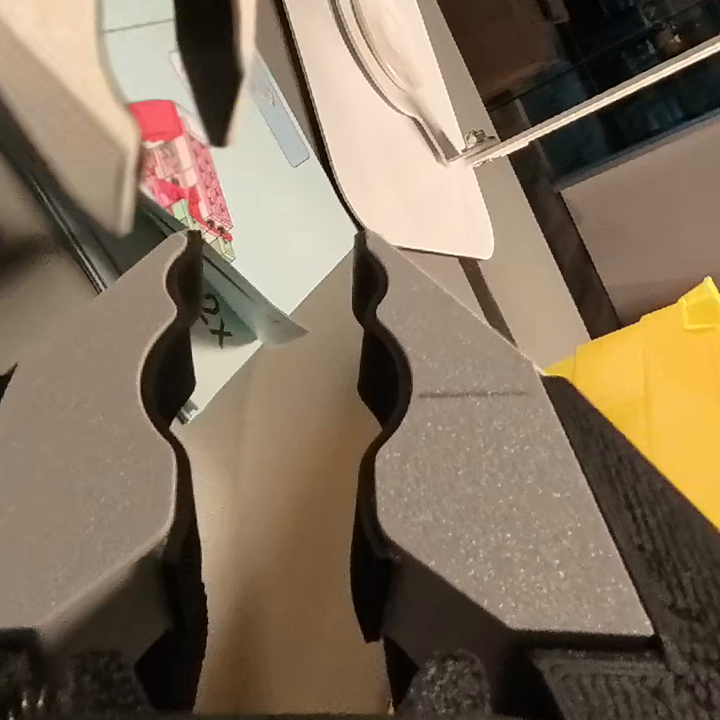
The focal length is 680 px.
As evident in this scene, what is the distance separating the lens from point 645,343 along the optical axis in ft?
0.823

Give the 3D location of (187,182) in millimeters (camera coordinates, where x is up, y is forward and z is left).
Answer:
(51, 184, 50)

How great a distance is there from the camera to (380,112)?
1.009 feet

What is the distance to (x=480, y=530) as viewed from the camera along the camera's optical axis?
77 millimetres

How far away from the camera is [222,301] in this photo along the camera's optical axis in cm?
17.9

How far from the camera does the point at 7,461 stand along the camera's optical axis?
7.8cm

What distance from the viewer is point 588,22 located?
3808 mm

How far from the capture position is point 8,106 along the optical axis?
9.4 centimetres

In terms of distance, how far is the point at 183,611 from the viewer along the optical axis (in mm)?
147

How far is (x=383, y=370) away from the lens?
106mm

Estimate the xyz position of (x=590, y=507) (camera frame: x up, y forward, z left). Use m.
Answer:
(-0.016, 0.081, -0.025)
